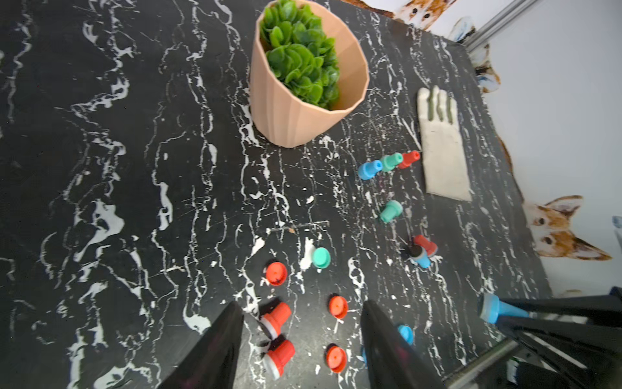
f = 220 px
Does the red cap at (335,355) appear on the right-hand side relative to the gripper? Yes
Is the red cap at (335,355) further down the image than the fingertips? Yes.
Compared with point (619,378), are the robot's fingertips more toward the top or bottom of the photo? The robot's fingertips are closer to the top edge than point (619,378).
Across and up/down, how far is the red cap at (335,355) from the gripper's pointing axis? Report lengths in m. It's 0.041 meters right and 0.219 meters down in the gripper's frame.
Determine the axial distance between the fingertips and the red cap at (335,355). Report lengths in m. Roughly 0.099 meters ahead of the tips.
